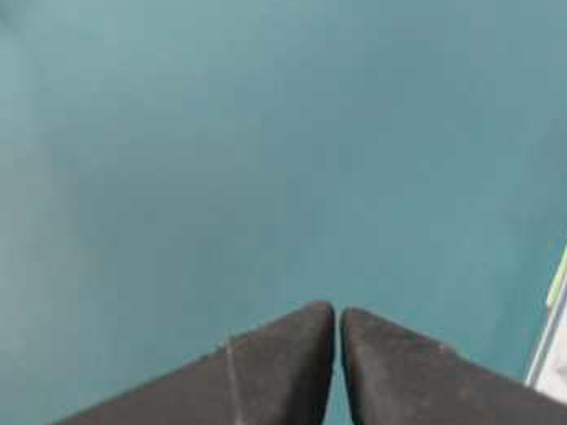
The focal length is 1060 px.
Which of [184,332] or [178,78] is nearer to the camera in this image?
[184,332]

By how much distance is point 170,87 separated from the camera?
33.4cm

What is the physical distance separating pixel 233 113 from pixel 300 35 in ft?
0.155

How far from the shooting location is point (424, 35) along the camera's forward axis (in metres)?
0.371

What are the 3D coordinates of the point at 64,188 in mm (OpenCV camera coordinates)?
(-61, -7, 301)

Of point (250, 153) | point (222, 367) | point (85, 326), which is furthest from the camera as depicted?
point (250, 153)

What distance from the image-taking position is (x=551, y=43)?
0.379m

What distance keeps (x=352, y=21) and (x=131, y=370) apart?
16.2cm

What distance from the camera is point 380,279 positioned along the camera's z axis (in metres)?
0.291

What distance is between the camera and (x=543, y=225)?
0.314 metres

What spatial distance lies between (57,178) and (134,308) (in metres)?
0.050

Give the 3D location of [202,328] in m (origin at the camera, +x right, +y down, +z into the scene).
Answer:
(-0.021, 0.030, 0.273)

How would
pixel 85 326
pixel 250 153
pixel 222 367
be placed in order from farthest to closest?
pixel 250 153, pixel 85 326, pixel 222 367

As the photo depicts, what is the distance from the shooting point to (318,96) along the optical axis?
1.118 feet

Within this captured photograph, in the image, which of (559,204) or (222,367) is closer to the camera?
(222,367)

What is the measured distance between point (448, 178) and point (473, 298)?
4.7 centimetres

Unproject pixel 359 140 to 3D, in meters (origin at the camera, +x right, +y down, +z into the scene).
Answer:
(0.023, -0.022, 0.329)

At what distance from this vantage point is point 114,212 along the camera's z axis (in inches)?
11.68

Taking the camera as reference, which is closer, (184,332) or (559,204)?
(184,332)

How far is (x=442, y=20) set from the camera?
1.241 feet

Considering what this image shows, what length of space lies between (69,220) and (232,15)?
4.18 inches

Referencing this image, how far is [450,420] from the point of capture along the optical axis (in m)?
0.093

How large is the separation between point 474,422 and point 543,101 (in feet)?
0.912
